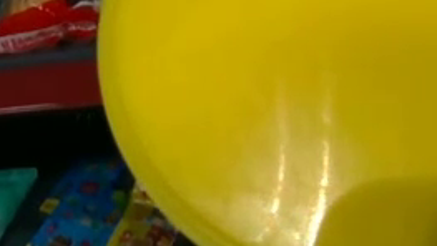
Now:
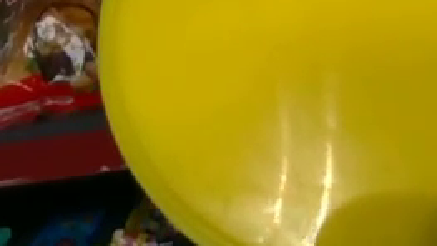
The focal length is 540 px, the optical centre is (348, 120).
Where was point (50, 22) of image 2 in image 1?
out of view
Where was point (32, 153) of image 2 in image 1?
[53, 79]
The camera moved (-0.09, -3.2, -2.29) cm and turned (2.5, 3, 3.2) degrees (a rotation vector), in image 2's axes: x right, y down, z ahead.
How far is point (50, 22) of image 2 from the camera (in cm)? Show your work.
In image 1: out of view, so can't triangulate
Estimated depth ≈ 49.3 cm
